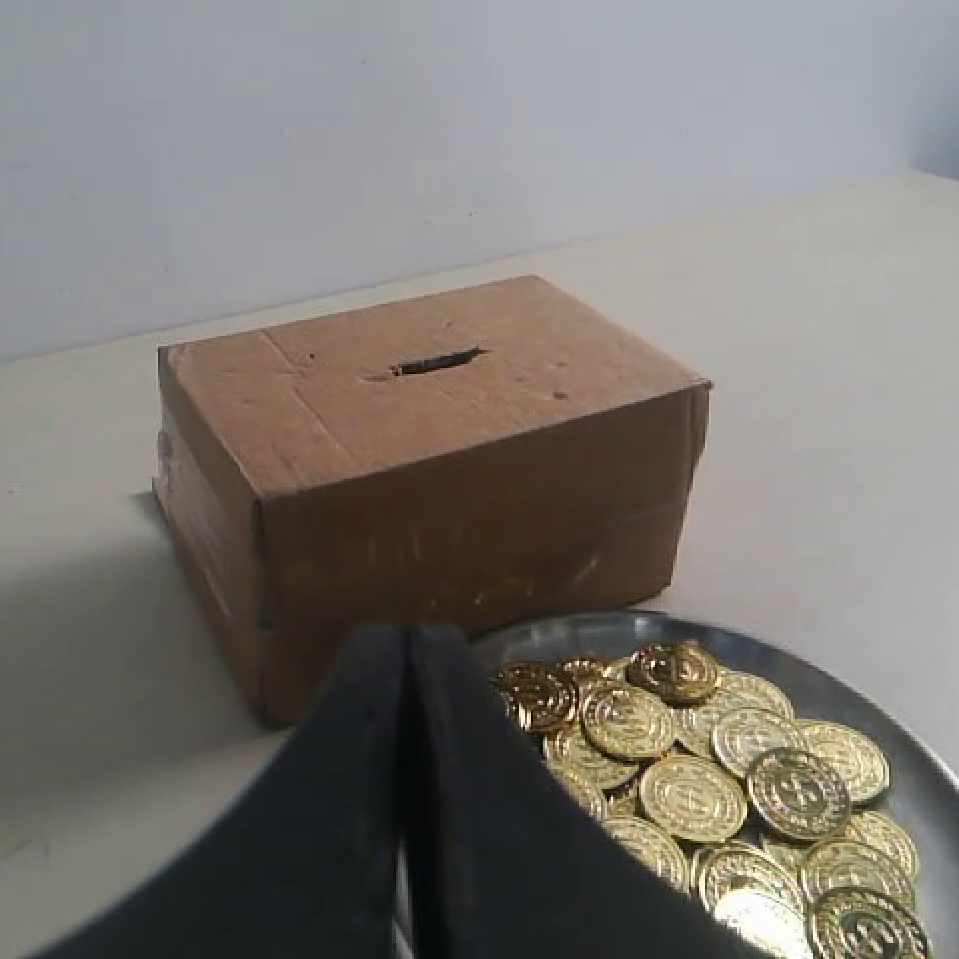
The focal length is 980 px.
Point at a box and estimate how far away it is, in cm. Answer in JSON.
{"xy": [472, 458], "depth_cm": 35.1}
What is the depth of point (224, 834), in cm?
7.3
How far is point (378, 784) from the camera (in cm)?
8.1
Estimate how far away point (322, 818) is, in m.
0.07
